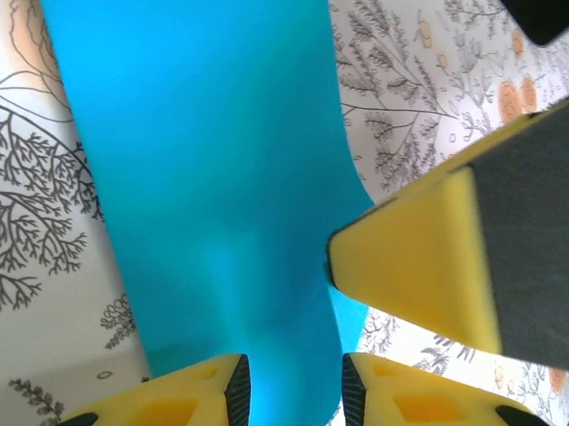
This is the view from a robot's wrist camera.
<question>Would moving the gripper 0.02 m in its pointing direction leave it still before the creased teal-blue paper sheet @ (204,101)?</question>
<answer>Yes.</answer>
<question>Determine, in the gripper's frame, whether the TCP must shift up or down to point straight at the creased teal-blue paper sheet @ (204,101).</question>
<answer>Up.</answer>
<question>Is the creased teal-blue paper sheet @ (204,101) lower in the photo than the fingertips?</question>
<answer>No.</answer>
